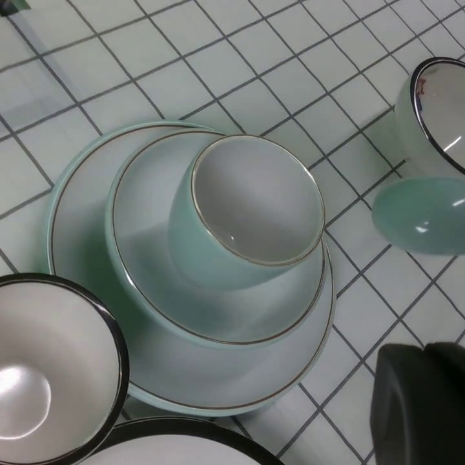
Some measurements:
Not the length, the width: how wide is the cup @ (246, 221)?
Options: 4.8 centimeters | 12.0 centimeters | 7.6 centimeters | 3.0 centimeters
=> 7.6 centimeters
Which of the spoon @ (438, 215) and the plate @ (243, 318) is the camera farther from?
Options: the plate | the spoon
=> the plate
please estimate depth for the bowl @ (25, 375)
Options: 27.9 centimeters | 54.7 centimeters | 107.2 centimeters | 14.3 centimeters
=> 27.9 centimeters
